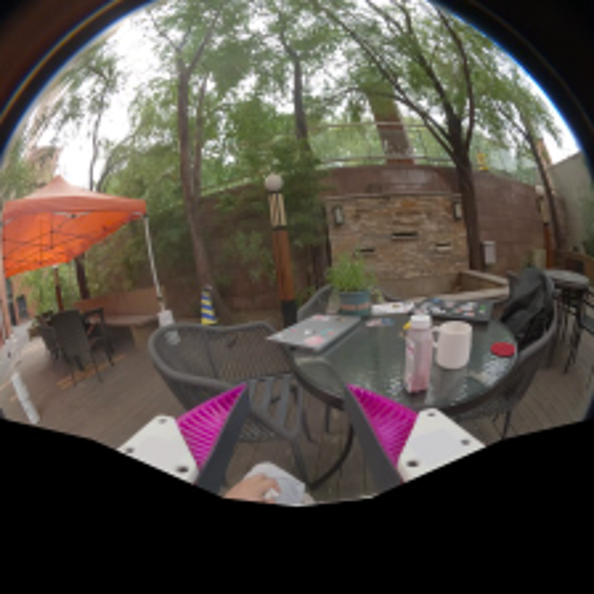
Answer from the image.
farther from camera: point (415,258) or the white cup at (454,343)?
Point (415,258) sits farther back.

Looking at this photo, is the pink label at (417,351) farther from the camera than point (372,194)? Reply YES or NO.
NO.

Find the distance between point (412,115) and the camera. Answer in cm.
Roughly 292.1 centimeters from the viewpoint.

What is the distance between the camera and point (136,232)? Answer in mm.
Approximately 3081 millimeters.

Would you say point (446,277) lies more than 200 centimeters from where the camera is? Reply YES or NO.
YES.

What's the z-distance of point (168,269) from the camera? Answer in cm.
It's 330.9 centimeters away.

